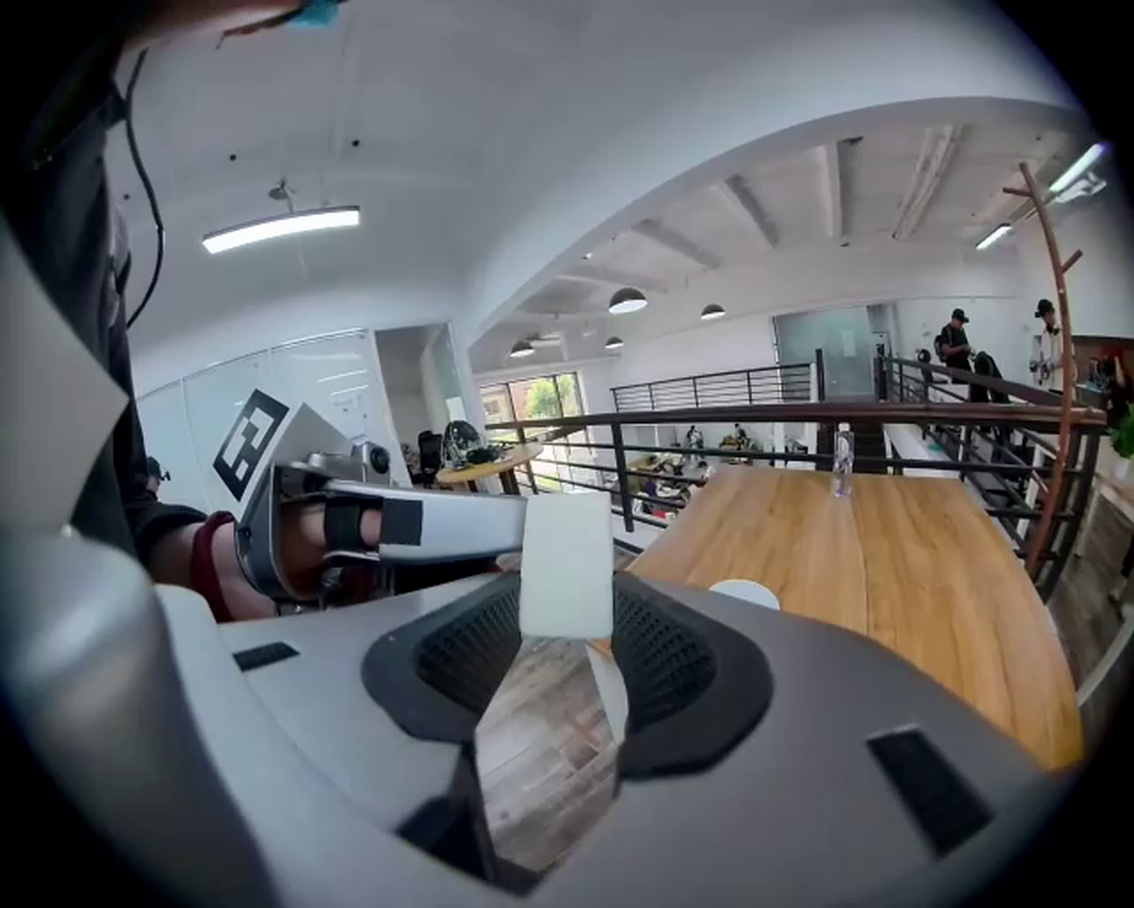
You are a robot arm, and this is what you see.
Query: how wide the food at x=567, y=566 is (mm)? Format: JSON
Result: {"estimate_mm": 38}
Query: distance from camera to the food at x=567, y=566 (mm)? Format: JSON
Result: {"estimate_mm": 105}
